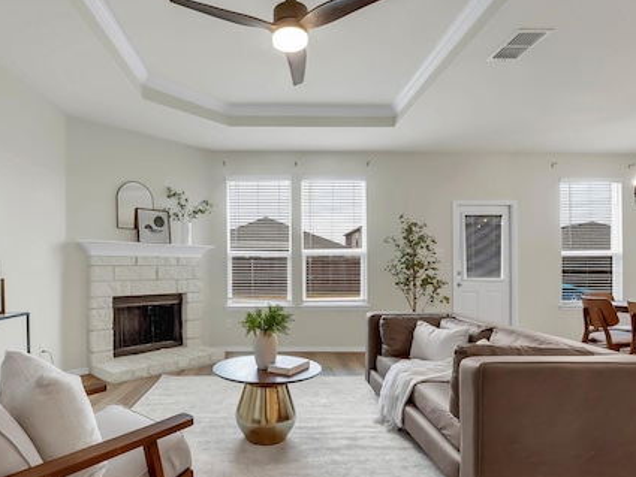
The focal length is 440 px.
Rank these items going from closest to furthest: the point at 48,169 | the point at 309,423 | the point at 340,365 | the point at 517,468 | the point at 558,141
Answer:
the point at 517,468, the point at 309,423, the point at 48,169, the point at 340,365, the point at 558,141

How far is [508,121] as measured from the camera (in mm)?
5197

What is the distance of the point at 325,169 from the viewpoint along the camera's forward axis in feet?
20.2

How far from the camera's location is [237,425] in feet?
10.1

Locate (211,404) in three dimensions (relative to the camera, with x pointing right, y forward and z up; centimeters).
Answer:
(-89, 354, -138)

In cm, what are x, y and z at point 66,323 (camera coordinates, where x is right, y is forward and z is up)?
(-263, 434, -89)

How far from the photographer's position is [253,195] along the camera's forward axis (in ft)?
19.8

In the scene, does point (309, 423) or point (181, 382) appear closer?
point (309, 423)

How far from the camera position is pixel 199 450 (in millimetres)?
2638

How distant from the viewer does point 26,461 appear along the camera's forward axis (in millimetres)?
1149

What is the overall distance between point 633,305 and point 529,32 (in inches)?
99.6

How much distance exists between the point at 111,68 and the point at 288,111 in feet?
6.69

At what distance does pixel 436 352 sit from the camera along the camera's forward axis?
3391mm

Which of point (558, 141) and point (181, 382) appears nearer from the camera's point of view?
point (181, 382)

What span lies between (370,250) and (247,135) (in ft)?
7.37

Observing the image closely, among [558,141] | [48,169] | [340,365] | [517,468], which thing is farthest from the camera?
[558,141]

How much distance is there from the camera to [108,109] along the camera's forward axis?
4.38m

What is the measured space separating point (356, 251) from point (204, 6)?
13.6 ft

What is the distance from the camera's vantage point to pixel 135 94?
13.2 feet

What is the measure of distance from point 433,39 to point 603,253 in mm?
4635

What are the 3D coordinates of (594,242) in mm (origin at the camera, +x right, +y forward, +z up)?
(3837, 6715, -91)

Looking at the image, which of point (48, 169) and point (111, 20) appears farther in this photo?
point (48, 169)

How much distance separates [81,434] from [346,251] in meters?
4.99
